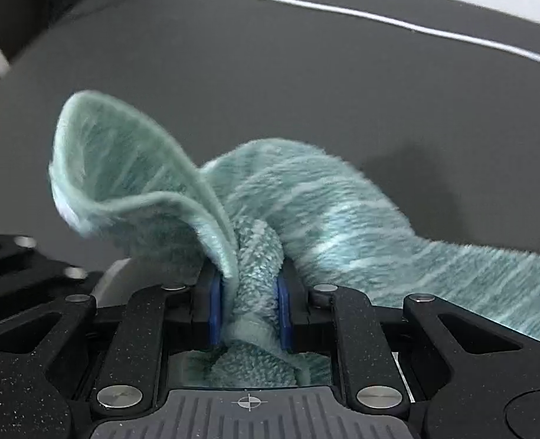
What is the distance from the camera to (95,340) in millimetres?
83

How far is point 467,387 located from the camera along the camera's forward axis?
0.202ft

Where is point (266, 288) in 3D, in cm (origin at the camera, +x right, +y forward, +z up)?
(-0.1, 11.1, -1.8)

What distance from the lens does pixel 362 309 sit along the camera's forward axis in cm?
9.0

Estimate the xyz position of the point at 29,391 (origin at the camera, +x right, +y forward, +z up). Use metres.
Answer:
(-0.036, 0.057, -0.027)

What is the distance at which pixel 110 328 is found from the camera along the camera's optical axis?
0.279 feet

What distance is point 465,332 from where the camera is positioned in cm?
8.3

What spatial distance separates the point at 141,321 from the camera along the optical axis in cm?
8.2

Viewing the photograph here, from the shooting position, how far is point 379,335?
3.16 inches

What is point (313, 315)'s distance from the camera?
0.10m

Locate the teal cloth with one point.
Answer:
(304, 210)
